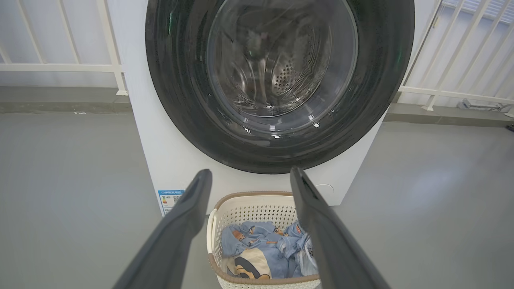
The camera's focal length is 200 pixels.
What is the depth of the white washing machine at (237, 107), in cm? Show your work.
True size ≈ 52.0 cm
Edge pixels: (133, 107), (387, 107)
Size in the image = 387 − 133 = 254 px
Depth = focal length × true size ÷ size in the image = 200 × 52.0 ÷ 254 = 40.9 cm
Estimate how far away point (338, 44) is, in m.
0.394
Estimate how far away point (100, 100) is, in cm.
107.0
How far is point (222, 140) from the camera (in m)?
0.424
